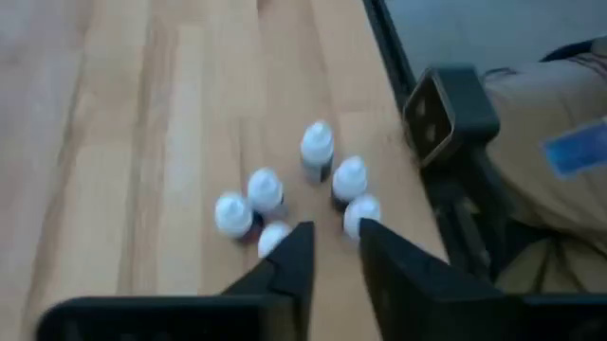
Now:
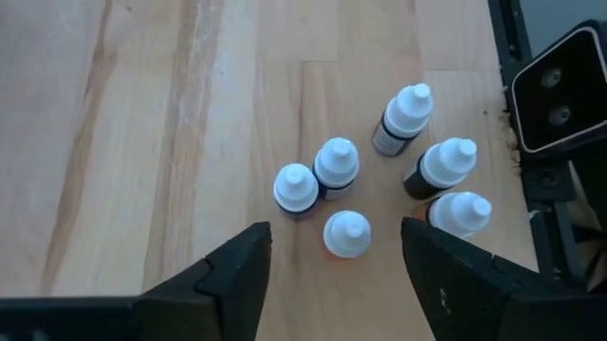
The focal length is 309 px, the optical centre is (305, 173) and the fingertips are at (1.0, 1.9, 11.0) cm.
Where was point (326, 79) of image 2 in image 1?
[261, 129]
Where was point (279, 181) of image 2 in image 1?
[218, 215]
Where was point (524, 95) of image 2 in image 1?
[411, 121]
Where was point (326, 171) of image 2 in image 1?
[255, 198]
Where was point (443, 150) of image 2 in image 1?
[340, 170]
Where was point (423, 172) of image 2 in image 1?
[334, 190]
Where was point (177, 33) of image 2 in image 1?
[137, 107]
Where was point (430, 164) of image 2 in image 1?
[336, 183]
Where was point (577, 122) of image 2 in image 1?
[439, 137]
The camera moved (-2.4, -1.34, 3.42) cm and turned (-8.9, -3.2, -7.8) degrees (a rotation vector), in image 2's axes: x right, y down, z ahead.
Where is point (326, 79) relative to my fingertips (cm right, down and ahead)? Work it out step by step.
In image 1: (261, 129)
Lens distortion: small
Without the rotation = (261, 129) rotated by (8.9, 3.2, 7.8) degrees = (287, 74)
Parallax in x = 287 - 326 = -39 px
Pixels from centre = 287 - 305 = -18 px
Depth = (focal length * move right - pixels from centre * move ahead) / parallax = (309 * (-2.4) - (-18) * 3.42) / (-39) = (-741.6 - (-61.56)) / (-39) = -680.04 / (-39) = 17.4 cm
Right of the camera = (x - centre x) * depth / focal length = (326 - 305) * 17.4 / 309 = 1.2 cm
Down from the camera = (y - centre y) * depth / focal length = (79 - 173) * 17.4 / 309 = -5.3 cm
Offset = (right, down, depth) - fingertips = (1.2, -5.3, 17.4) - (1.0, 1.9, 11.0) = (0.2, -7.2, 6.4) cm
Would the fingertips close on that exact spot? no
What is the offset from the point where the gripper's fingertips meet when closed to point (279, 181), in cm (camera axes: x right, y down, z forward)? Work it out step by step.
In image 1: (218, 215)
Lens distortion: small
Without the rotation = (218, 215) rotated by (8.9, 3.2, 7.8) degrees = (235, 156)
Parallax in x = 235 - 279 = -44 px
Pixels from centre = 235 - 305 = -70 px
Depth = (focal length * move right - pixels from centre * move ahead) / parallax = (309 * (-2.4) - (-70) * 3.42) / (-44) = (-741.6 - (-239.4)) / (-44) = -502.2 / (-44) = 11.4 cm
Right of the camera = (x - centre x) * depth / focal length = (279 - 305) * 11.4 / 309 = -1.0 cm
Down from the camera = (y - centre y) * depth / focal length = (181 - 173) * 11.4 / 309 = 0.3 cm
Offset = (right, down, depth) - fingertips = (-1.0, 0.3, 11.4) - (1.0, 1.9, 11.0) = (-2.0, -1.6, 0.4) cm
Would the fingertips close on that exact spot? maybe
